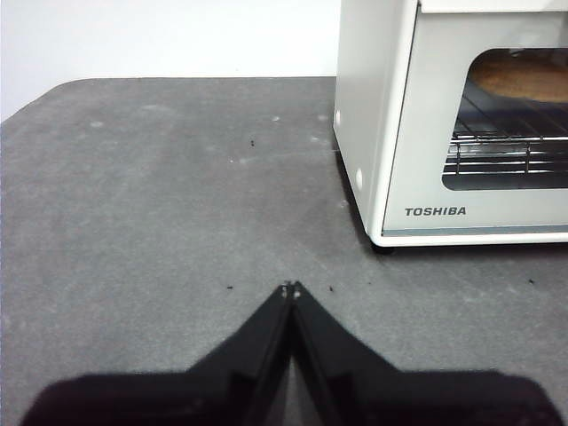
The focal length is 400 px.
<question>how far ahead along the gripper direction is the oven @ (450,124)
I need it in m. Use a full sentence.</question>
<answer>Moving straight along its axis, the tool tip reaches the level of the oven @ (450,124) after 0.130 meters.</answer>
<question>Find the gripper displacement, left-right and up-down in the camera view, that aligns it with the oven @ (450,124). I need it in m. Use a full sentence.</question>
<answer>Lining the jaws up with the oven @ (450,124) requires a translation of 0.090 meters right and 0.038 meters up.</answer>
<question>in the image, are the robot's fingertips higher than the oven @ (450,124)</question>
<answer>No.</answer>
